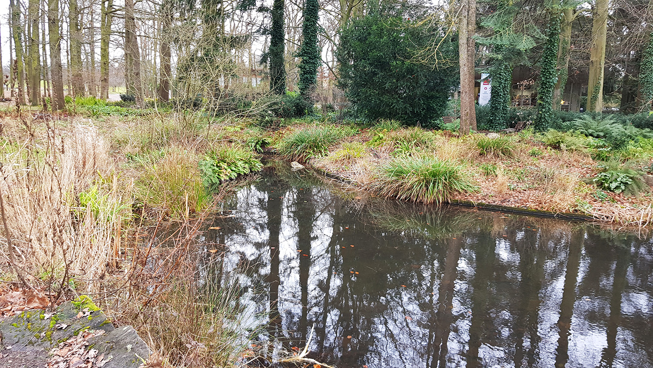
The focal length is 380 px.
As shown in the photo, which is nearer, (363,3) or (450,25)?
(450,25)

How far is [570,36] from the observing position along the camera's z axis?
18438 mm

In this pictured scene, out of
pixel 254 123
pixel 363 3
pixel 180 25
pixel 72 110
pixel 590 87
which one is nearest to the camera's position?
pixel 72 110

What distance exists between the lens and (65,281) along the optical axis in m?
2.48

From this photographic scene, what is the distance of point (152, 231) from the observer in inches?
213

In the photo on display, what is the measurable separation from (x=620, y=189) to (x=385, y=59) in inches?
346

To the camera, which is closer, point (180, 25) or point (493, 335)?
point (493, 335)

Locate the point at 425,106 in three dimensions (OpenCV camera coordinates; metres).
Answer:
(3.79, -2.94, 14.57)

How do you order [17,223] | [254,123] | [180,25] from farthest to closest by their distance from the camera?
[254,123] → [180,25] → [17,223]

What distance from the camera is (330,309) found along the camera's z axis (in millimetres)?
3824

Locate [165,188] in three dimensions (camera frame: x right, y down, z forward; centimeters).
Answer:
(-252, 6, 597)

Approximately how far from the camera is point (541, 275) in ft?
15.5

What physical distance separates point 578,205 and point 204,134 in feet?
26.7

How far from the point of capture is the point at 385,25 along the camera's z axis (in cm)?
1387

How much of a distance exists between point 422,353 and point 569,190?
6.02 m

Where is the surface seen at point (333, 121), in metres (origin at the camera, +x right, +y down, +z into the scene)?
(0.31, -2.71, 16.61)

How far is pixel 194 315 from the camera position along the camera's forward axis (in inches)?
107

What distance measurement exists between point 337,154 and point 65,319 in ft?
32.2

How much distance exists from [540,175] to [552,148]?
3585mm

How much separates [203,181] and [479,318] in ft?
18.2

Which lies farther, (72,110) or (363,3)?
(363,3)

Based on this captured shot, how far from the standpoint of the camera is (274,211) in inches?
286

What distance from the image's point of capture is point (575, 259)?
207 inches
